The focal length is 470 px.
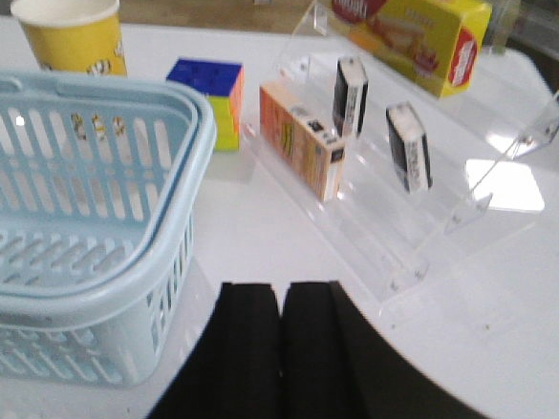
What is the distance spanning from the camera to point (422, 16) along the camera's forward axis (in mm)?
432

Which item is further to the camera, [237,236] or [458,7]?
[237,236]

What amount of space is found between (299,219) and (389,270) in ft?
0.373

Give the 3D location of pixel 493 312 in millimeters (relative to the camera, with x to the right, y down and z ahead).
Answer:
(207, 99, 467)

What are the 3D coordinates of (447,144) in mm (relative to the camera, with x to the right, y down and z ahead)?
(230, -89, 647)

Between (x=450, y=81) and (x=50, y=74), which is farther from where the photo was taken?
(x=450, y=81)

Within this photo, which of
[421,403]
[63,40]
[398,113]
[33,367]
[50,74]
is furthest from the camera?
[63,40]

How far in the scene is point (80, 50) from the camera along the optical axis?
521 mm

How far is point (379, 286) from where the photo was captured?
19.03 inches

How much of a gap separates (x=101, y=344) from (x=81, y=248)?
201 millimetres

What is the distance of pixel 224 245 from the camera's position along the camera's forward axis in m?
0.512

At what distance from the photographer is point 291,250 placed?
51.0 centimetres

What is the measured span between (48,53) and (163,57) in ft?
0.954

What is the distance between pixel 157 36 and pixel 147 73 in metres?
0.128

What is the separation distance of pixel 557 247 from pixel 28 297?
51.8cm

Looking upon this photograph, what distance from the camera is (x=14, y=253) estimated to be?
48.4 cm

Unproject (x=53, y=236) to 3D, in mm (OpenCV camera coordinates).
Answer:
(-240, 28, 500)

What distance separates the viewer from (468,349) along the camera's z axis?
1.440 ft

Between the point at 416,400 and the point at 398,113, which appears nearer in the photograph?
the point at 416,400

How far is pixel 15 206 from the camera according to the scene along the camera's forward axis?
19.63 inches

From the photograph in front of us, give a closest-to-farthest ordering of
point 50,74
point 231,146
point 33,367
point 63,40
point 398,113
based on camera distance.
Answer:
point 33,367
point 50,74
point 398,113
point 63,40
point 231,146

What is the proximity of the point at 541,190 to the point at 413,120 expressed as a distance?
26.7 cm

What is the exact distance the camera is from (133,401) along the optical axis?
0.394 metres
